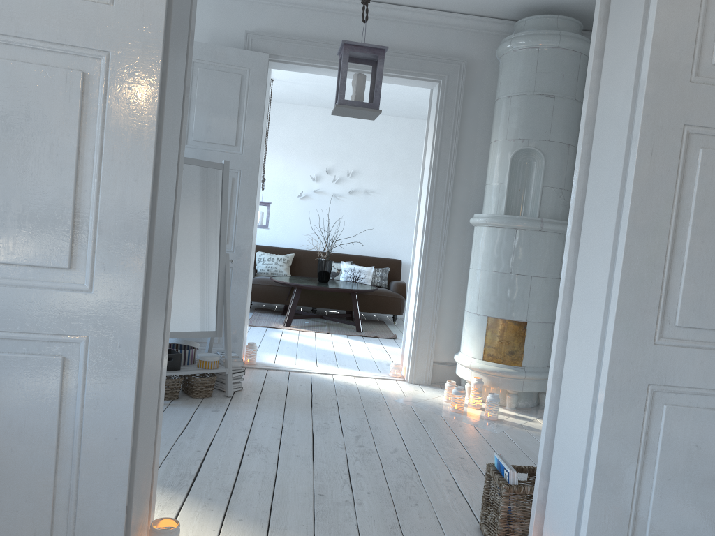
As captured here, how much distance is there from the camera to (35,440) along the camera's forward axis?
158 centimetres

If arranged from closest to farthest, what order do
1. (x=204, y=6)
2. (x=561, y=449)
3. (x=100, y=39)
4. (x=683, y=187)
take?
(x=100, y=39) → (x=683, y=187) → (x=561, y=449) → (x=204, y=6)

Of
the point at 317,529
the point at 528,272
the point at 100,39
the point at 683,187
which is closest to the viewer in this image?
the point at 100,39

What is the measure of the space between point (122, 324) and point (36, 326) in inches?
8.0

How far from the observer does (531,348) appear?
4.27 m

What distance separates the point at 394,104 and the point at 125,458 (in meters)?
6.90

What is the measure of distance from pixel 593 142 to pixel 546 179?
2.36m

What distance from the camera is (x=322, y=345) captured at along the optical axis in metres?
6.03

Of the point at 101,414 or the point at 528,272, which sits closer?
the point at 101,414

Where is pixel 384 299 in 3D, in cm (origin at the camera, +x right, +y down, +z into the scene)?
(34, 26, 784)

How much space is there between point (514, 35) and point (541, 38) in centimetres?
22

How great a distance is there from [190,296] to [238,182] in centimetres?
108

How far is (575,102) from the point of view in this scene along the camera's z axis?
426cm

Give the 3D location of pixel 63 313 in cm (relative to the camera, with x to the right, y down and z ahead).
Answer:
(-75, 9, 157)

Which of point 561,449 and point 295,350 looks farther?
point 295,350

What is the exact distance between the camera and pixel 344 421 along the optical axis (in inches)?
144

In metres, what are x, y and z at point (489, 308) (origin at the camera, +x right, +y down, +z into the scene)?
(0.92, 0.21, 4.34)

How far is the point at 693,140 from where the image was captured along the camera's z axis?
5.55 ft

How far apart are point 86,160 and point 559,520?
173 centimetres

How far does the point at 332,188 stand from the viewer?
8.65m

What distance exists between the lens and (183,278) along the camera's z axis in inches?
150

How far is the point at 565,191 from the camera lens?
14.2 feet

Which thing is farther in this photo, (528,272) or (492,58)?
(492,58)
